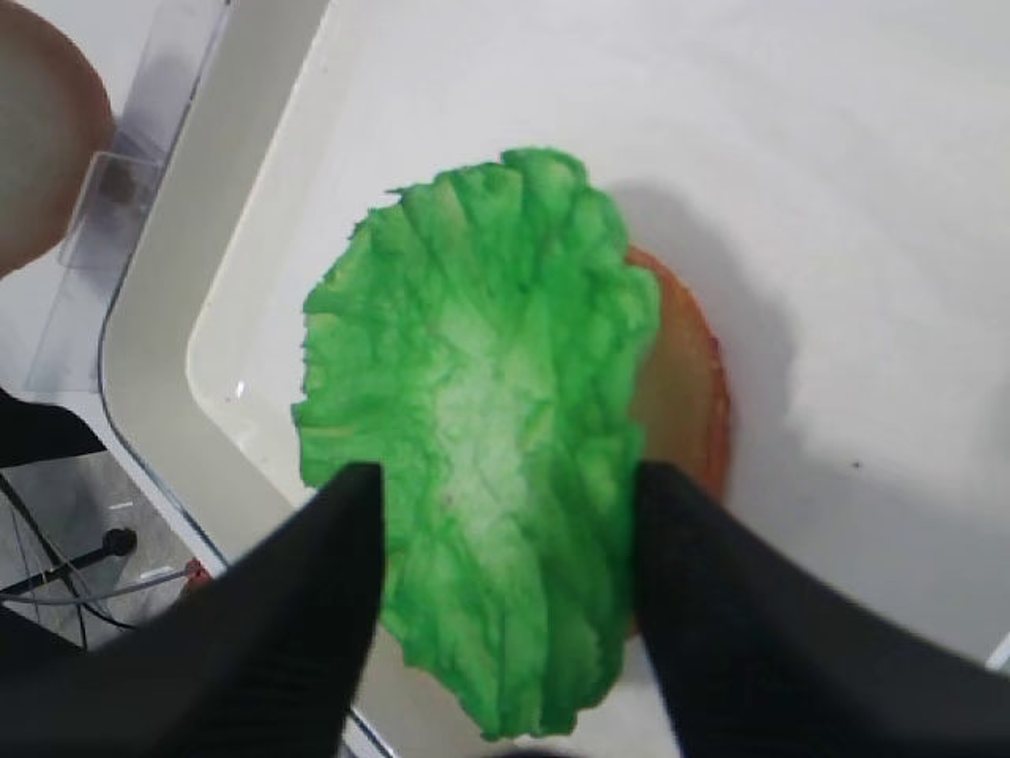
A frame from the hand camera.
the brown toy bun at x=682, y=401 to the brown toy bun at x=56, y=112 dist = 23 cm.
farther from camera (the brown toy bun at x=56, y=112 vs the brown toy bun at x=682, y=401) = The brown toy bun at x=56, y=112.
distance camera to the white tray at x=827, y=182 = 16 cm.
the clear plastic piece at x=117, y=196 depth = 27 cm.
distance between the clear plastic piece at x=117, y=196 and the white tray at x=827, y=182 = 23 cm.
